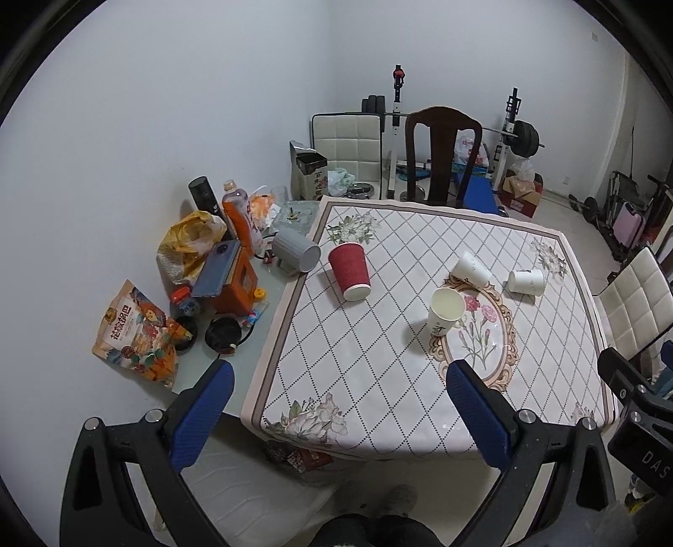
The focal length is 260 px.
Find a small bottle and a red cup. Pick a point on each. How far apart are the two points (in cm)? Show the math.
Small bottle: at (234, 200), depth ≈ 56.5 cm
Red cup: at (347, 257), depth ≈ 56.4 cm
Offset in the image plane ≈ 30.5 cm
Depth offset = 56.5 - 56.4 = 0.1 cm
Straight-line distance = √(offset in the image plane² + depth offset²) = √(30.5² + 0.1²) = 30.5 cm
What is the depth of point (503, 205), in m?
1.960
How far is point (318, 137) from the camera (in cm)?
133.7
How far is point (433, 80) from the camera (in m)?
1.578
